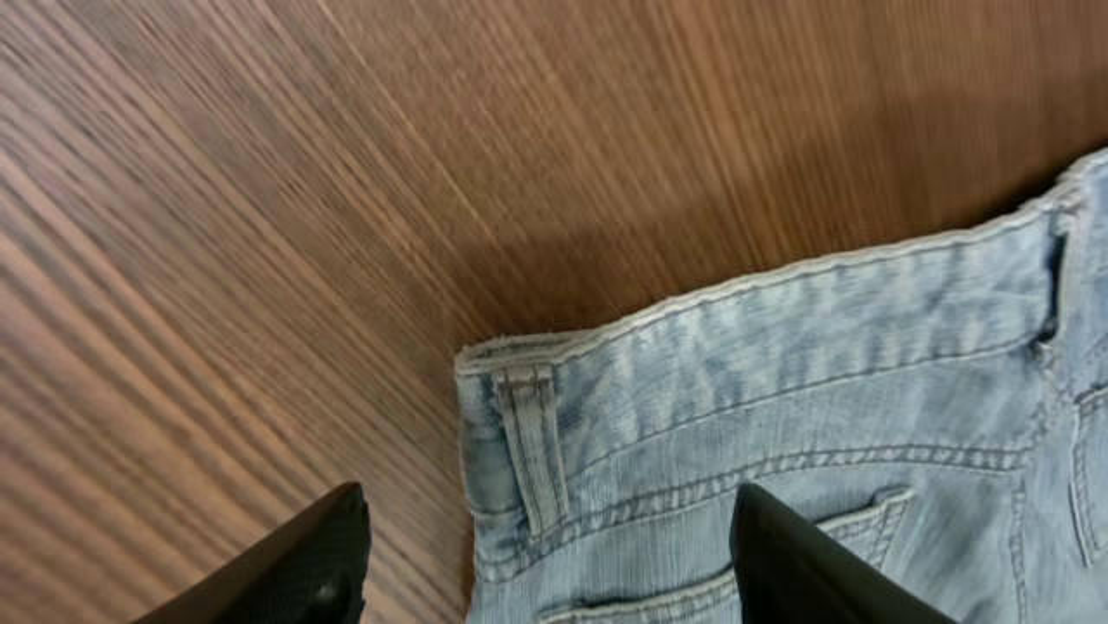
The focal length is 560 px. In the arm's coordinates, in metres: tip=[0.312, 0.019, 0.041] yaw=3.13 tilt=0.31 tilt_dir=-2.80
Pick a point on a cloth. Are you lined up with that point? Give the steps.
Cloth: at (875, 380)
Where the gripper would land: (496, 390)
Gap right in the image ≈ 0.116 m
Gap up in the image ≈ -0.013 m
Image right, in the arm's axes = (cos(yaw), sin(yaw)) = (cos(3.13), sin(3.13)) = (-1.000, 0.012)
Image up, in the arm's axes = (-sin(yaw), cos(yaw)) = (-0.012, -1.000)
Move = gap right × image right + gap up × image up = 0.116 × (-1.000, 0.012) + (-0.013) × (-0.012, -1.000) = (-0.116, 0.014) m
New position = tip + move = (0.312, 0.019) + (-0.116, 0.014) = (0.196, 0.033) m
Distance to move = √((-0.116)² + 0.014²) = 0.117 m
Lined up (within 0.02 m)? 0.117 ≥ 0.02, so no
